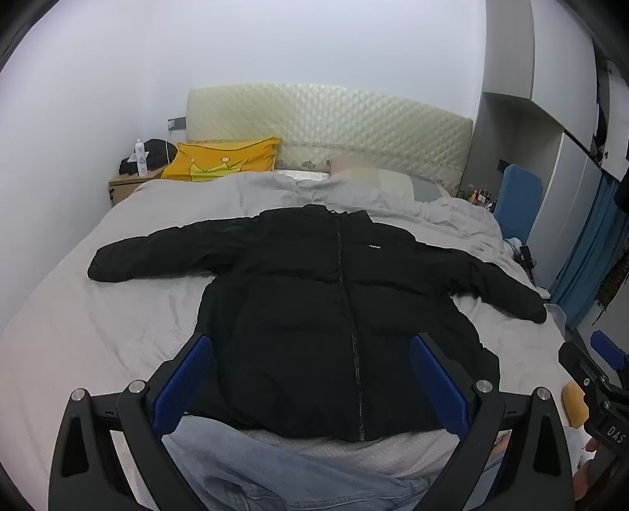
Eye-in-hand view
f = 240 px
In the comparison between the point at [431, 430] and the point at [110, 182], the closer to the camera is the point at [431, 430].
The distance from the camera to the point at [438, 83] exceeds that to the point at [451, 253] by 434 millimetres.
Comparing the point at [299, 270] with the point at [255, 139], the nearer to the camera is the point at [299, 270].
The estimated depth of the point at [165, 279] from the camera is 513 millimetres.
The Euclidean distance from the point at [431, 430] to the point at [299, 270] measures 400 millimetres.
The real-world distance between the point at [255, 139] and the point at [438, 83] is approximately 1163 millimetres.
